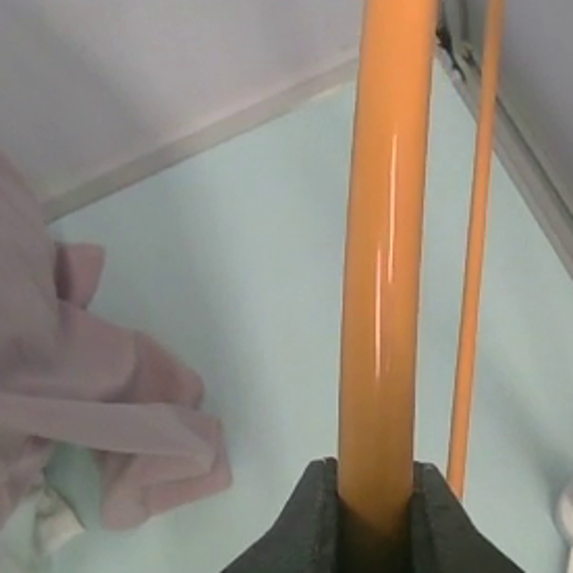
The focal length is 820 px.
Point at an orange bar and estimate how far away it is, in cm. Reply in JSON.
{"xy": [383, 254], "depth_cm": 11.3}
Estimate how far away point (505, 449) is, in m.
0.620
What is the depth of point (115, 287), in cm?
72.3
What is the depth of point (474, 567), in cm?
9.2
